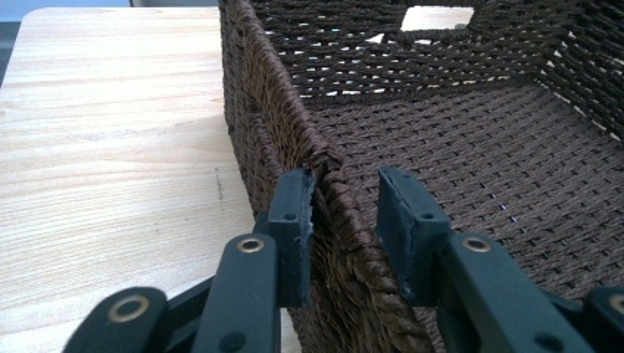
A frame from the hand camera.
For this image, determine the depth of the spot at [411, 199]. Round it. 8 centimetres.
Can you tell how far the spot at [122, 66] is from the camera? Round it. 30 centimetres.
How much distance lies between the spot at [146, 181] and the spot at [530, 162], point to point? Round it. 30 centimetres.
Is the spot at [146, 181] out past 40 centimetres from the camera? No.
